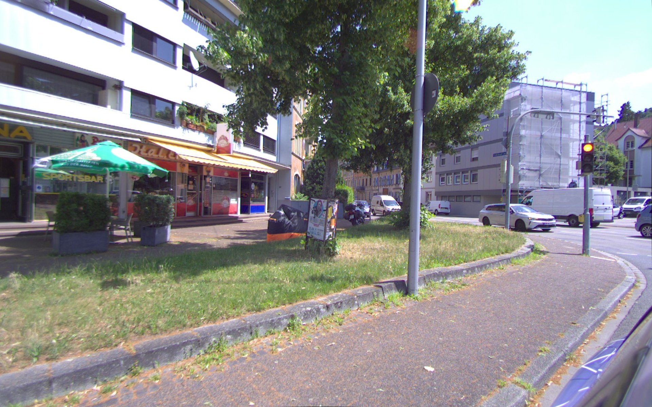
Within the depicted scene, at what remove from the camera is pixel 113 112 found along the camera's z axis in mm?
13225

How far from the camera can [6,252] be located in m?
7.41

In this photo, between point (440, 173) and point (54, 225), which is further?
point (440, 173)

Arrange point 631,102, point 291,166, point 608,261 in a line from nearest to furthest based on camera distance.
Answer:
point 608,261
point 291,166
point 631,102

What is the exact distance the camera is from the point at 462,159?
147 feet

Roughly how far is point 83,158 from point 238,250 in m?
4.88

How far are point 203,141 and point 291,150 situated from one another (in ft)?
28.3

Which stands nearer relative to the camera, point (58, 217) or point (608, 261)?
point (58, 217)

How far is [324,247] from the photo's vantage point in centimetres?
707

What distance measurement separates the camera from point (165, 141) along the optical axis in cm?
1442

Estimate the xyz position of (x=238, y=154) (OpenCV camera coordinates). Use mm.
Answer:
(-4463, -2363, 18161)

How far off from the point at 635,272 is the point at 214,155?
15.1 metres

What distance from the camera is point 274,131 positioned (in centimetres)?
2461

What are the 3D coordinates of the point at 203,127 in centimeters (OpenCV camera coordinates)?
(-600, -356, 1716)

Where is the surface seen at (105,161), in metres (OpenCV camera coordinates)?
(-5.52, -0.94, 8.61)

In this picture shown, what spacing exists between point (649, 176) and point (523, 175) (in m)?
31.1

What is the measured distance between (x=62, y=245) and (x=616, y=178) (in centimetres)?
6568

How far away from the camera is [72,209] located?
24.9 feet

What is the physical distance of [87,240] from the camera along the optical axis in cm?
781

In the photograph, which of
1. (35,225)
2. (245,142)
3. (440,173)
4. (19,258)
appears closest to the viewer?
(19,258)

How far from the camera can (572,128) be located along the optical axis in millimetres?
37617

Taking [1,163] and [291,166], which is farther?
[291,166]

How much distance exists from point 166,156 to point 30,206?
5282mm
